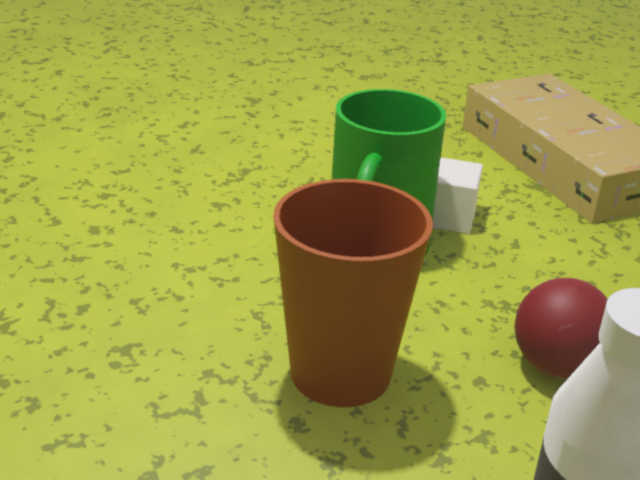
estimated depth of the block near (456, 195):
64.6 centimetres
the cup near (344, 293) estimated length:
12.1 centimetres
the cup near (344, 293) measured width:
6.9 centimetres
farther one between the ball and the box near (561, 142):
the box
